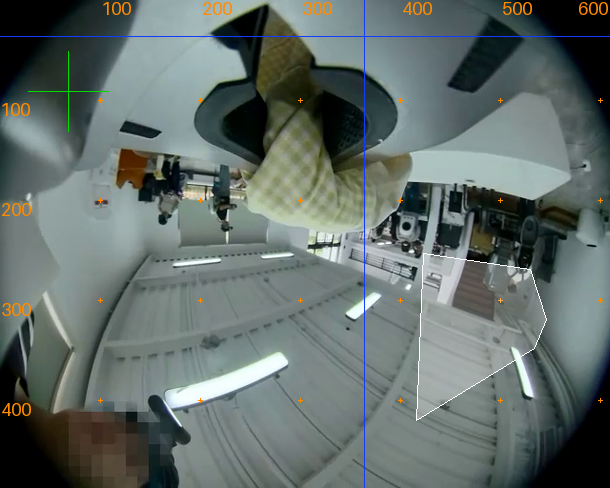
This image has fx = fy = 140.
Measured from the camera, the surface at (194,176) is 12.5 ft away.
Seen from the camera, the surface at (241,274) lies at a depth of 11.8 ft.
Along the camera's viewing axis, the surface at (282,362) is 3.9 ft out.
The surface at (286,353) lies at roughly 5.3 ft from the camera.
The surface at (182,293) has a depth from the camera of 7.9 ft.
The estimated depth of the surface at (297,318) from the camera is 7.6 ft.
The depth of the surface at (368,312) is 8.6 ft.
